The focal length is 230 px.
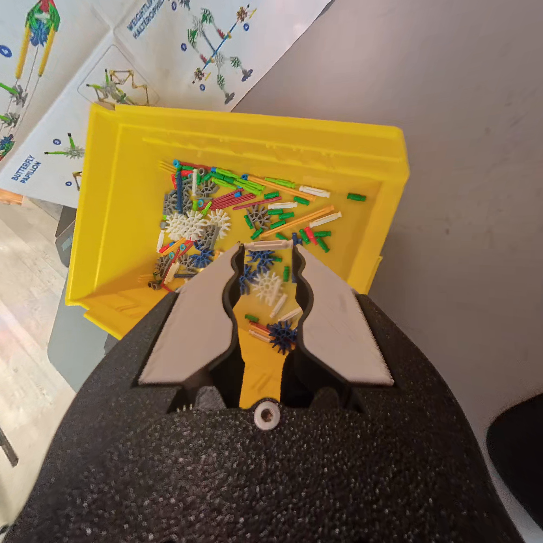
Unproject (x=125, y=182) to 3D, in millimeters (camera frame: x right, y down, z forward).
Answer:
(-170, -104, 266)

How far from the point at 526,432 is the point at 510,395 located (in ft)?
0.082

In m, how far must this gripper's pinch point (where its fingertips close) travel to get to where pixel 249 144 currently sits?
0.106

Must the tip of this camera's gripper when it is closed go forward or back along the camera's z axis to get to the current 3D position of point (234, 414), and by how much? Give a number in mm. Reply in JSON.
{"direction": "back", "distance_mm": 101}

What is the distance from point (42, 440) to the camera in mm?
1858

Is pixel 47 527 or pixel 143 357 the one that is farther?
pixel 143 357

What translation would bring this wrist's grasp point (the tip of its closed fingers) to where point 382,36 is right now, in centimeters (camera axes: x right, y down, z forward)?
(10.3, -20.5, 6.0)

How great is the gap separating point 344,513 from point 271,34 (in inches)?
14.52

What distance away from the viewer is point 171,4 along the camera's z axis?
218 mm

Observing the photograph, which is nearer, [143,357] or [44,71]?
[143,357]

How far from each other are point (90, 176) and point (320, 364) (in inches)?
11.53

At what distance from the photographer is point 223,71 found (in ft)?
0.893

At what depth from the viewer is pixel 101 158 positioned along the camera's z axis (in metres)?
0.240

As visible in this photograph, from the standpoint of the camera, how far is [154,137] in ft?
0.822

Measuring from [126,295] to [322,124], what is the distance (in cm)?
29.8

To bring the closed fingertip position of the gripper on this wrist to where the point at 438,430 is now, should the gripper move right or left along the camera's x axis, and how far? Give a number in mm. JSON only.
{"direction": "right", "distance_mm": 39}

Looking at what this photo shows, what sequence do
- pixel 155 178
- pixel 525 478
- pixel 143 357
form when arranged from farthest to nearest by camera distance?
pixel 155 178
pixel 525 478
pixel 143 357

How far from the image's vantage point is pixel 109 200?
0.846 ft

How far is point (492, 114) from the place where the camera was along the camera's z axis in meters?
0.186

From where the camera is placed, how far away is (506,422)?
18.5 centimetres

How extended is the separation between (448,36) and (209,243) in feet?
0.971

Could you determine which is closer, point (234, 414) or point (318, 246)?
point (234, 414)

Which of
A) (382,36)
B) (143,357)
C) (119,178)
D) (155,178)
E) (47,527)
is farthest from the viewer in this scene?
(155,178)

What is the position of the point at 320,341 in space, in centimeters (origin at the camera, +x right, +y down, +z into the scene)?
(1.6, 2.3, 7.5)

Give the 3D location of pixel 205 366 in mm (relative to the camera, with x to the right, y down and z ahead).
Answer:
(-19, 28, 66)

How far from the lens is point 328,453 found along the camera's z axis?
0.152 feet

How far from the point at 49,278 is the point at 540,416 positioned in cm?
242.6
